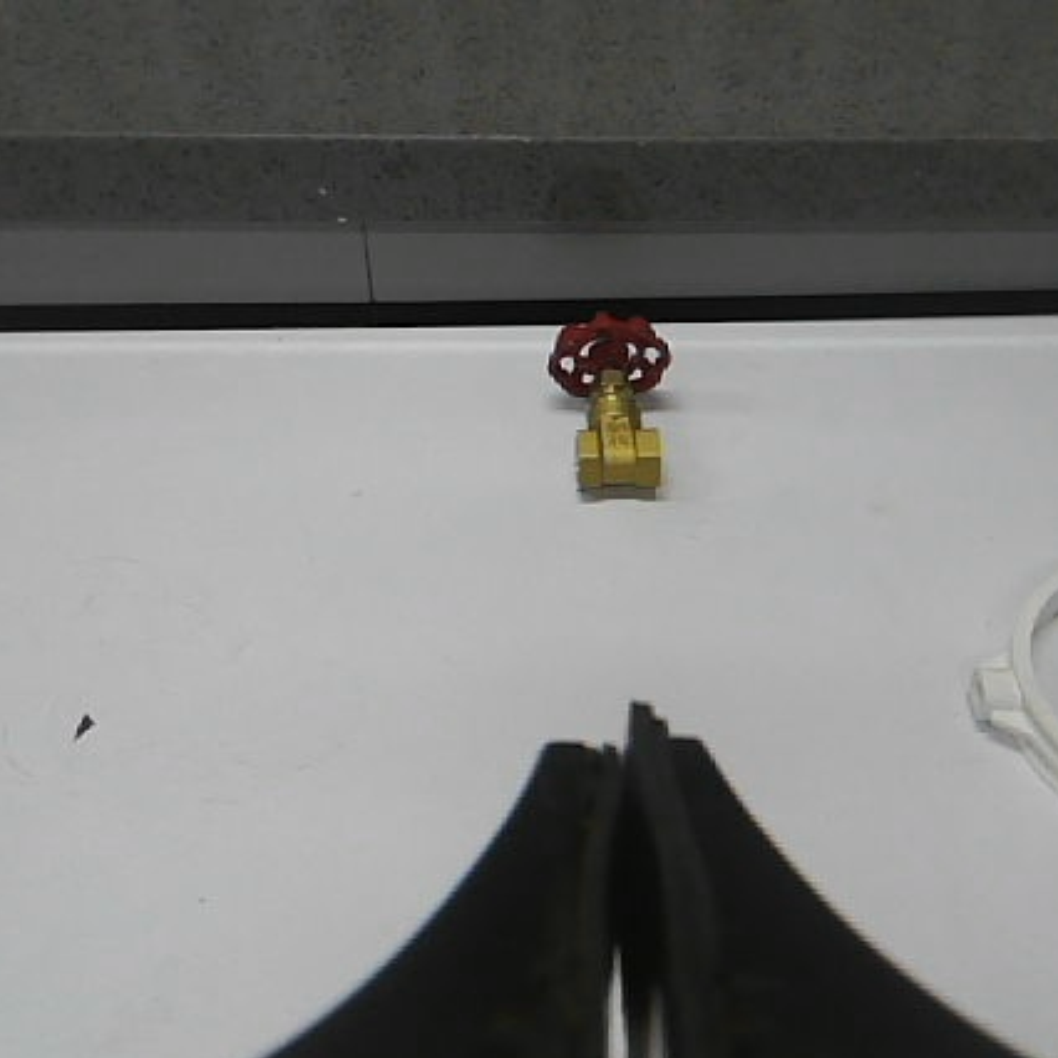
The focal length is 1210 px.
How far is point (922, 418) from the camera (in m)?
0.537
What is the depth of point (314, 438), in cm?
51.9
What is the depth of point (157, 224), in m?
0.530
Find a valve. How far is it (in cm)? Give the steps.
Position in the image: (607, 358)
Endpoints: (609, 314), (609, 485)
Size in the image = 485 - 314 = 171 px
Real size ≈ 7.3 cm
Distance from the camera = focal length × real size / size in the image = 1210 × 7.3 / 171 = 51.7 cm
